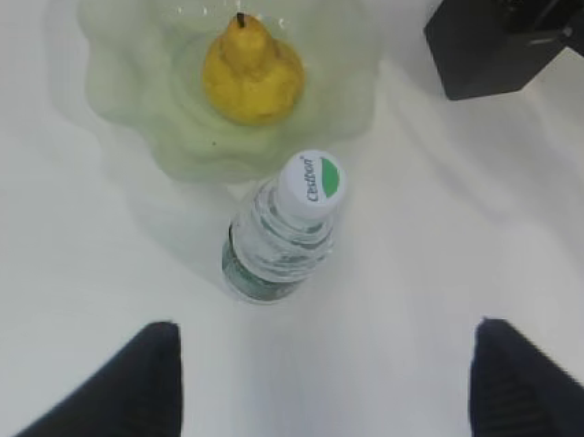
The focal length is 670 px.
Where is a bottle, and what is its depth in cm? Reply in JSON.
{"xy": [280, 237], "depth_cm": 35.6}
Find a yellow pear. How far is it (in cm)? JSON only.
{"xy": [252, 73], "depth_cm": 46.7}
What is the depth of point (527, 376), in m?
0.10
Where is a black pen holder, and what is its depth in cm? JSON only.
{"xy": [481, 59], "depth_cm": 51.9}
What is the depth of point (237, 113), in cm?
49.1
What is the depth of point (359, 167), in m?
0.54
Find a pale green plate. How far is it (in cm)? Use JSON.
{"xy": [152, 14], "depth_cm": 51.6}
